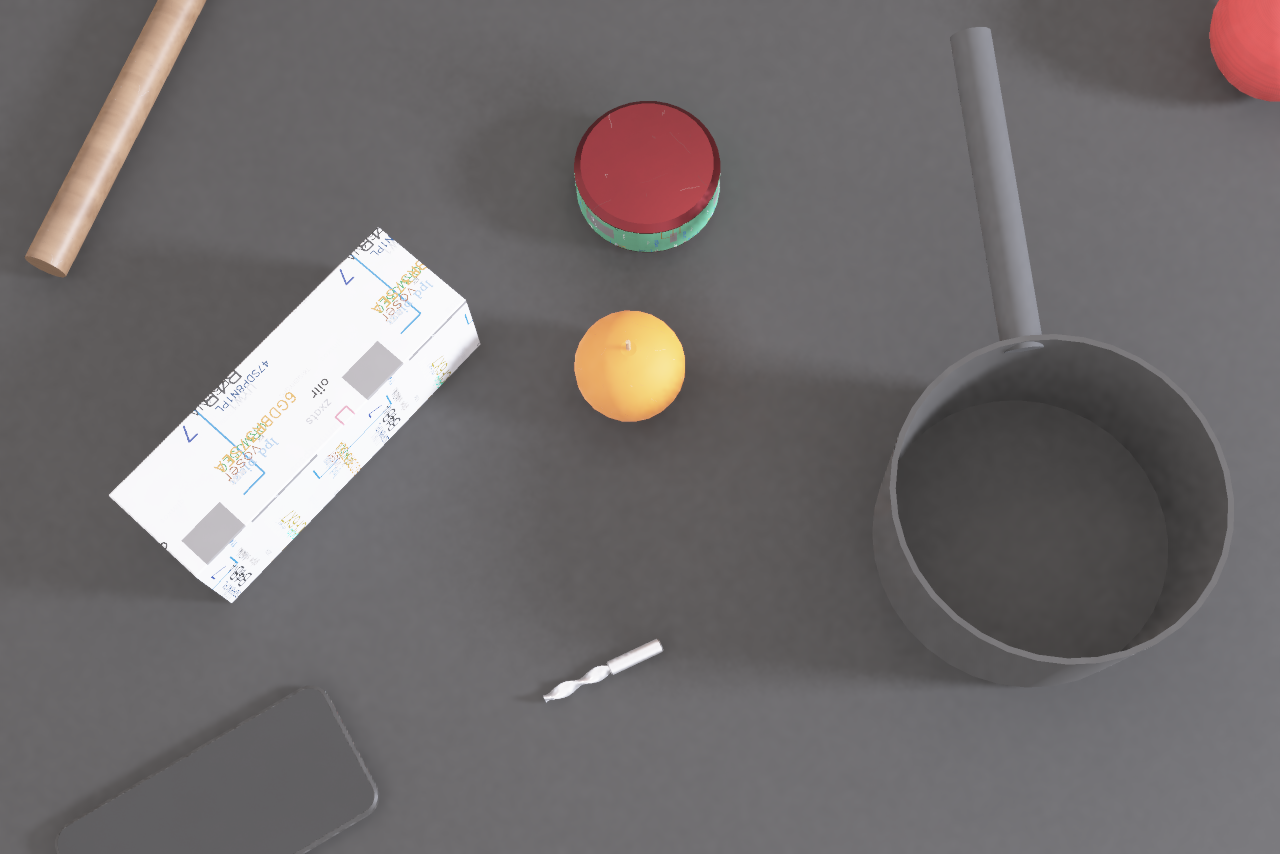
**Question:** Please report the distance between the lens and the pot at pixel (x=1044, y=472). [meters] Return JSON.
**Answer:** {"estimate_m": 0.884}

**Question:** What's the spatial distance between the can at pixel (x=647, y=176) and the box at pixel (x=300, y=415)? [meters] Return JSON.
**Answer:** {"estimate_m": 0.242}

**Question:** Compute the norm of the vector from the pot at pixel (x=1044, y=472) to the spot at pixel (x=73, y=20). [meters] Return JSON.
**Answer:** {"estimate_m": 0.653}

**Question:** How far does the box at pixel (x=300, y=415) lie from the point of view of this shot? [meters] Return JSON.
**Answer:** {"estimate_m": 0.835}

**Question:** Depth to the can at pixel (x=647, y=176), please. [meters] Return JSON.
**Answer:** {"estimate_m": 0.910}

